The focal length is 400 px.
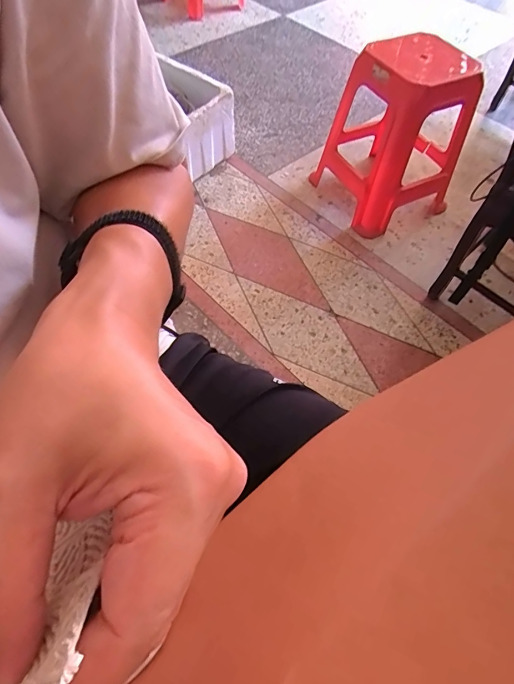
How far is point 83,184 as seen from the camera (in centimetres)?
28.1

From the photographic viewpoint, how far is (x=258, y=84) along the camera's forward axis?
1.745m

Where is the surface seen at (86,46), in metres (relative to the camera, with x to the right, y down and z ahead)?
(-0.092, -0.159, 0.216)

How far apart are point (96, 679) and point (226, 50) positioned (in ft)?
7.406

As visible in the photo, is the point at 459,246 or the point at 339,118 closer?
the point at 459,246

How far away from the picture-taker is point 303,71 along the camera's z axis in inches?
69.12

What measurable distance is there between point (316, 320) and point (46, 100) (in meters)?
0.980

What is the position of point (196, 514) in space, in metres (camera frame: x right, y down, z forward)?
(-0.018, 0.051, 0.119)

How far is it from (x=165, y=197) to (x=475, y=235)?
1015 millimetres

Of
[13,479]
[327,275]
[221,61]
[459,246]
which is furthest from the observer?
[221,61]

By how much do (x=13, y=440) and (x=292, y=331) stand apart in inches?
42.11

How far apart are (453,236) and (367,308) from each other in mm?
411

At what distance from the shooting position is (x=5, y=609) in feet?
0.381

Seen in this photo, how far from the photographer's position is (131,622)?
107mm

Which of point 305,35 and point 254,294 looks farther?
point 305,35

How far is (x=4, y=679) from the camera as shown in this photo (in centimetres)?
11.6

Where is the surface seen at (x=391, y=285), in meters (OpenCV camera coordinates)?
(0.404, -0.170, 1.209)

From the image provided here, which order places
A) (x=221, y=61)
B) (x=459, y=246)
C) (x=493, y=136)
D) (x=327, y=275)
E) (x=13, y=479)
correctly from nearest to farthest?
(x=13, y=479), (x=459, y=246), (x=327, y=275), (x=493, y=136), (x=221, y=61)

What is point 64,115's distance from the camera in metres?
0.235

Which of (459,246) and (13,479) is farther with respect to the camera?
(459,246)

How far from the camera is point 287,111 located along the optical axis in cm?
167.0

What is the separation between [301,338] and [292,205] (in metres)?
0.500

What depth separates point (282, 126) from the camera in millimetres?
1586
